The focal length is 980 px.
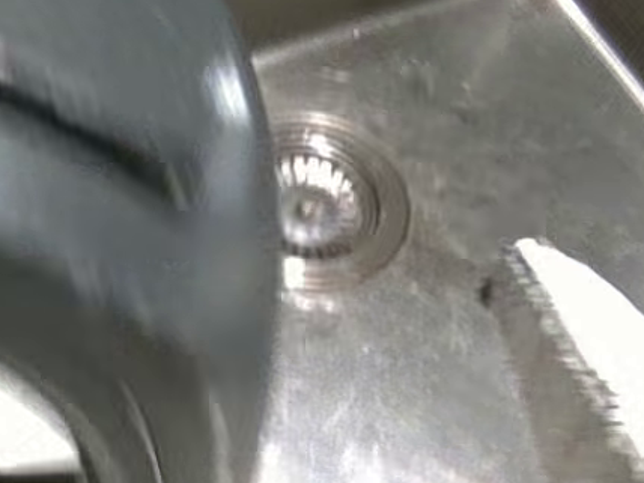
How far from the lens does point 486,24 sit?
2.228 feet

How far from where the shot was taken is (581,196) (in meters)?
0.632

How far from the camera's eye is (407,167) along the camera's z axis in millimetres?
613

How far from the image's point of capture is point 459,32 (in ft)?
2.203

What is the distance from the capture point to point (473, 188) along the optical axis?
617 millimetres

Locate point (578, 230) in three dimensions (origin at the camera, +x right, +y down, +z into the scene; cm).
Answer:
(14.5, -0.5, 62.0)

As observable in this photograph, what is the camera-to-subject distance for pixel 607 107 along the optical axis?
0.667m

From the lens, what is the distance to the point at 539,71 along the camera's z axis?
0.672 metres

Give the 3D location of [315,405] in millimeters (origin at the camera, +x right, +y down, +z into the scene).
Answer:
(-5, 86, 524)

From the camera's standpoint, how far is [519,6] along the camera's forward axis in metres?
0.691

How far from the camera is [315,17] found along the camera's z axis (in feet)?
1.998

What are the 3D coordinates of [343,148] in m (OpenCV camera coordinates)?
(0.009, -0.056, 0.609)
